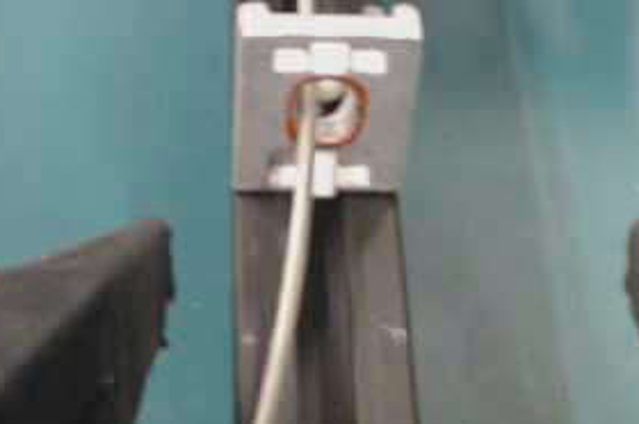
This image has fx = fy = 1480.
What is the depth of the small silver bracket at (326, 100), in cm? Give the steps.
Actual span: about 1.9 cm
Opposite edges: (236, 99), (414, 102)
Span in pixels = sqrt((414 - 236)^2 + (102 - 99)^2) = 178 px
Distance from the camera = focal length * actual span / span in pixels = 1480 * 1.9 / 178 = 15.8 cm
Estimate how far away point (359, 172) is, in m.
0.173
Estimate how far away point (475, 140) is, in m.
0.232
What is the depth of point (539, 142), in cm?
23.2
